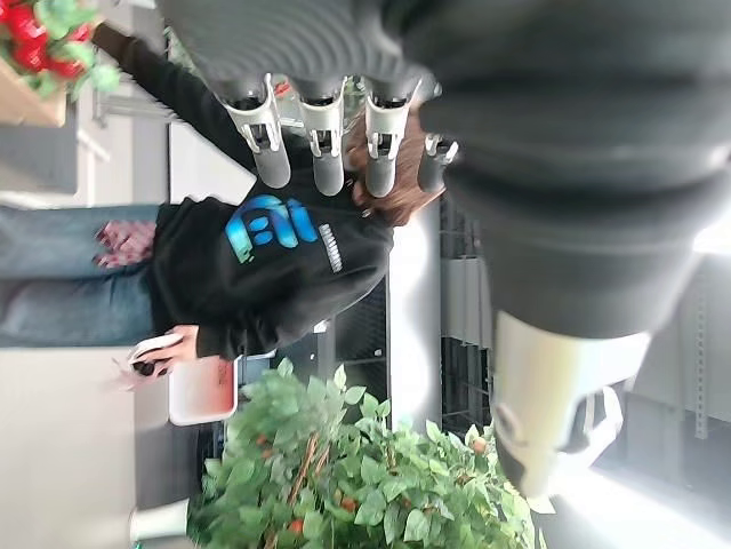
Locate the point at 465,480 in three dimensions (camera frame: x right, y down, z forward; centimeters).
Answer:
(20.1, 40.6, 78.2)

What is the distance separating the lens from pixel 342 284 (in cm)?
81.7

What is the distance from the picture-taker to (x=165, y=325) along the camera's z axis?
809 mm

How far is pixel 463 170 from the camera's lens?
13.5cm

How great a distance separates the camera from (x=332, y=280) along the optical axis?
812 millimetres

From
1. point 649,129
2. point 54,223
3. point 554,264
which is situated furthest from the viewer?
point 54,223

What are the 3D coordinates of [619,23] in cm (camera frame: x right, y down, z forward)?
(5.7, -6.3, 8.2)

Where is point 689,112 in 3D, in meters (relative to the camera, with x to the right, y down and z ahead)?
(0.082, -0.047, 0.092)

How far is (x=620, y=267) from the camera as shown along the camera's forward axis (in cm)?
12.6

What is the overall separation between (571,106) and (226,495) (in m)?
0.919

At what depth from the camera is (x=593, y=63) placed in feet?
0.292

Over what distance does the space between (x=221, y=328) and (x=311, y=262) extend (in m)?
0.249

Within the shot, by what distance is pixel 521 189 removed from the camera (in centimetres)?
12.2

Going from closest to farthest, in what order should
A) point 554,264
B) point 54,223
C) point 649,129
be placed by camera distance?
1. point 649,129
2. point 554,264
3. point 54,223

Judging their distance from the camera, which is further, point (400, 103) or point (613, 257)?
point (400, 103)

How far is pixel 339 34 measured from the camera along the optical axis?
122 millimetres

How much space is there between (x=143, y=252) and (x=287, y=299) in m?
0.351

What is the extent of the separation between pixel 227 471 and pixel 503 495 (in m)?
0.624

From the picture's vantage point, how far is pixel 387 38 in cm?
12.3

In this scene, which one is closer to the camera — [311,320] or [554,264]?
[554,264]

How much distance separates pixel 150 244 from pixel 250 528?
648 millimetres

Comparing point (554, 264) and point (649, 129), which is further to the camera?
point (554, 264)

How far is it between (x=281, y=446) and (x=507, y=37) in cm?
86.4
